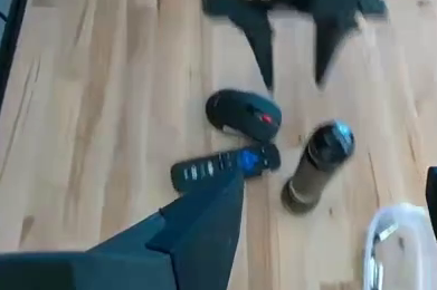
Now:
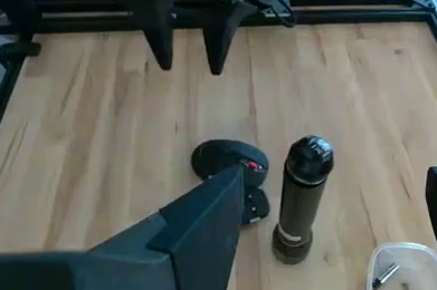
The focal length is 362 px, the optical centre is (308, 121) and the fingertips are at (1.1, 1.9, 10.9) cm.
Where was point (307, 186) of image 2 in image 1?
[324, 170]
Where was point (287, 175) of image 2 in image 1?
[307, 157]
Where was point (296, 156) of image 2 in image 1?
[318, 142]
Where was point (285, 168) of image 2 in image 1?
[306, 151]
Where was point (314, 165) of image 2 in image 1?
[334, 153]
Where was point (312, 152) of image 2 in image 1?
[333, 140]
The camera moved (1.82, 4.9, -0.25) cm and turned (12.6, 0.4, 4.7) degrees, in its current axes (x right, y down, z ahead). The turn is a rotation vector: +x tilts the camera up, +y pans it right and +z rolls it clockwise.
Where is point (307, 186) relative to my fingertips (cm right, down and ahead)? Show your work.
In image 1: (324, 170)
Lens distortion: small
With the camera's turn undone = (324, 170) rotated by (-12.6, -0.4, -4.7) degrees = (330, 253)
Shift in y = 253 − 186 = 67 px
Pixels from centre = 253 − 121 = 132 px
Depth = (focal length × move down − pixels from centre × move ahead) / shift = (362 × 4.9 − 132 × (-0.25)) / 67 = (1773.8 − (-33)) / 67 = 1806.8 / 67 = 27.0 cm
Right of the camera = (x − centre x) × depth / focal length = (307 − 308) × 27.0 / 362 = -0.1 cm
Down from the camera = (y − centre y) × depth / focal length = (186 − 121) × 27.0 / 362 = 4.8 cm
From the fingertips = (right, down, depth) − fingertips = (-0.1, 4.8, 27.0) − (1.1, 1.9, 10.9) = (-1.2, 2.9, 16.1) cm
Between the fingers? no
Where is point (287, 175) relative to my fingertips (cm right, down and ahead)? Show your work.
In image 1: (307, 157)
Lens distortion: small
With the camera's turn undone = (307, 157) rotated by (-12.6, -0.4, -4.7) degrees = (311, 241)
Shift in y = 241 − 175 = 66 px
Pixels from centre = 241 − 121 = 120 px
Depth = (focal length × move down − pixels from centre × move ahead) / shift = (362 × 4.9 − 120 × (-0.25)) / 66 = (1773.8 − (-30)) / 66 = 1803.8 / 66 = 27.3 cm
Right of the camera = (x − centre x) × depth / focal length = (287 − 308) × 27.3 / 362 = -1.6 cm
Down from the camera = (y − centre y) × depth / focal length = (175 − 121) × 27.3 / 362 = 4.1 cm
From the fingertips = (right, down, depth) − fingertips = (-1.6, 4.1, 27.3) − (1.1, 1.9, 10.9) = (-2.7, 2.2, 16.4) cm
Between the fingers? no
